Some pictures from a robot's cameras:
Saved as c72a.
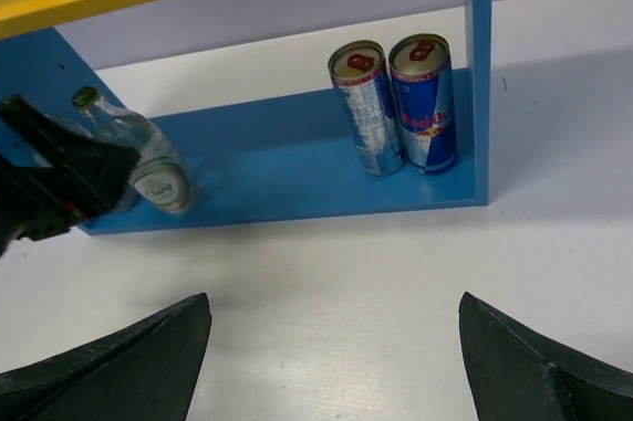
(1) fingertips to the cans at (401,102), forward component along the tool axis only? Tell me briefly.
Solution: Approximately 273 mm.
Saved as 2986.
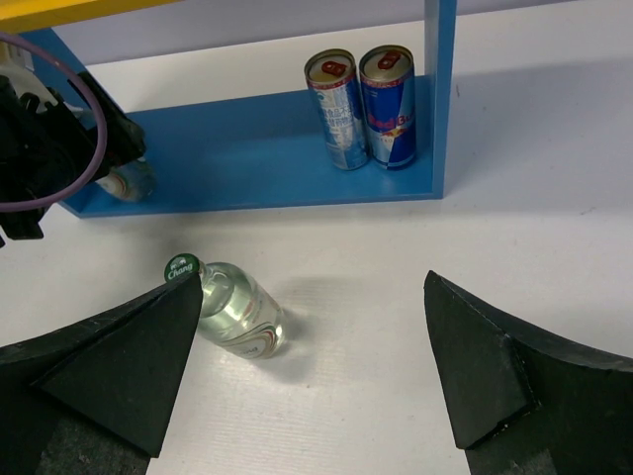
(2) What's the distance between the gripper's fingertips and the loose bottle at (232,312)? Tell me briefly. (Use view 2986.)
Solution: About 176 mm from the loose bottle at (232,312).
